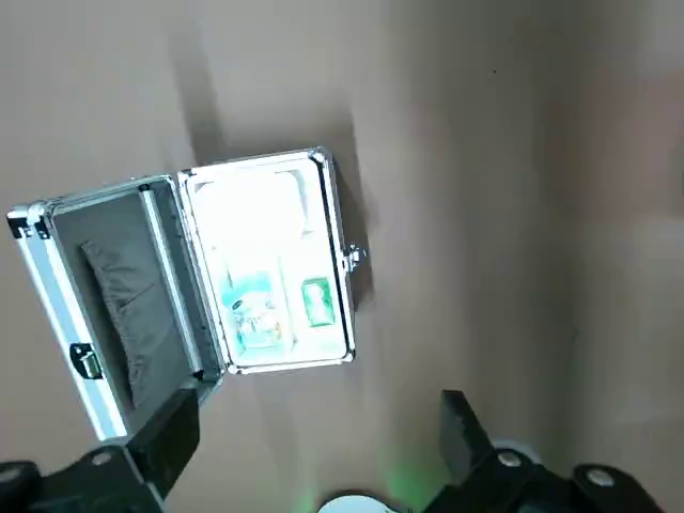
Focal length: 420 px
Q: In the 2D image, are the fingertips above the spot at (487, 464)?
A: yes
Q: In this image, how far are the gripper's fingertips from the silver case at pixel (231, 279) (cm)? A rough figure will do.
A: 38 cm
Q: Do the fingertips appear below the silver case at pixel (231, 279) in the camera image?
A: yes
